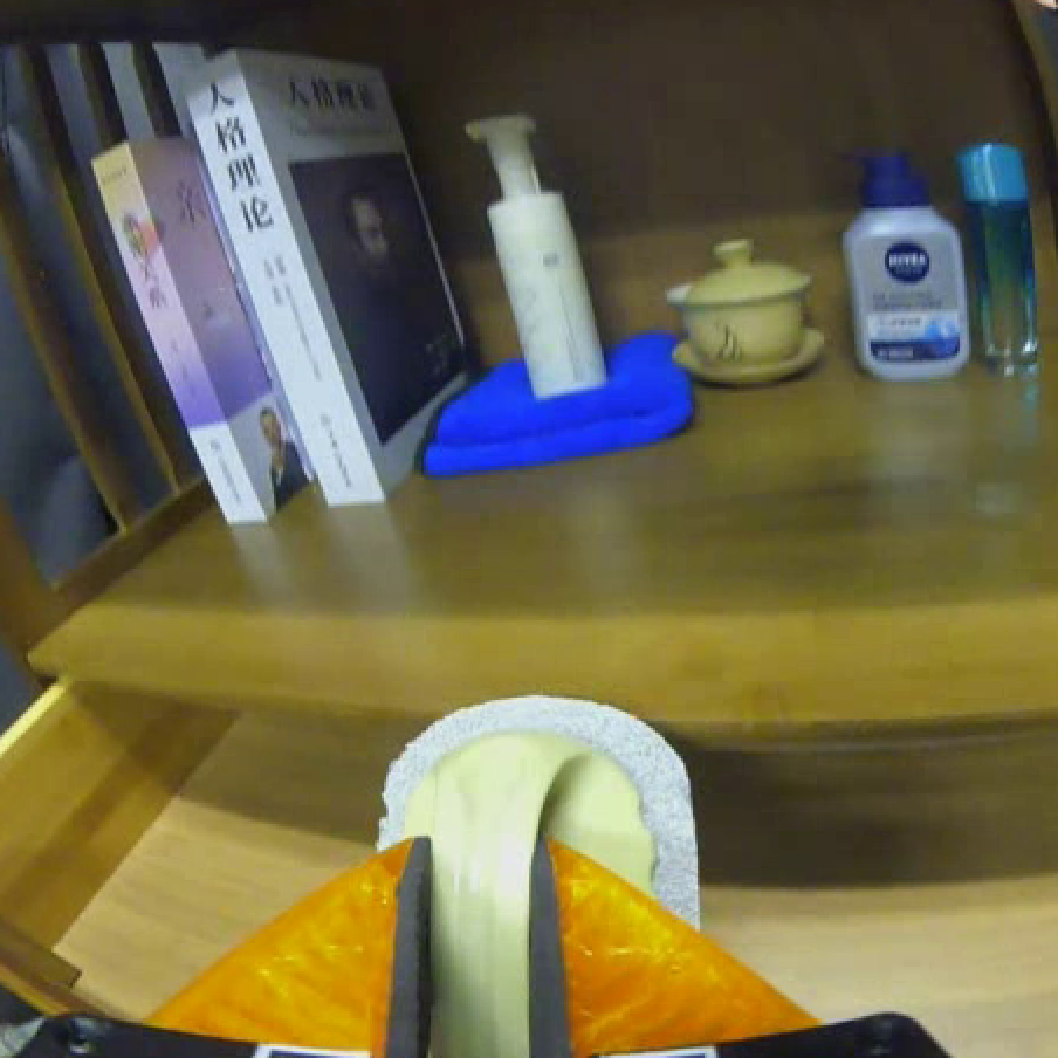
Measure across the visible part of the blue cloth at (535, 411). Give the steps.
Actual span ≈ 13.3 cm
Edge pixels: (431, 434), (685, 380)
Apparent span = √((685 − 431)² + (434 − 380)²) = 260 px
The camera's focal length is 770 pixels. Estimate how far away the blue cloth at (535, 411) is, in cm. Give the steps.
Distance = focal length × actual span ÷ apparent span = 770 × 13.3 ÷ 260 = 39.4 cm
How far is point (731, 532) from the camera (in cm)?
27.6
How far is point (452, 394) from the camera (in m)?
0.464
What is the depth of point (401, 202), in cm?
42.1
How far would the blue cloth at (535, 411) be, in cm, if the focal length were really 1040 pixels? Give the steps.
Distance = focal length × actual span ÷ apparent span = 1040 × 13.3 ÷ 260 = 53.2 cm
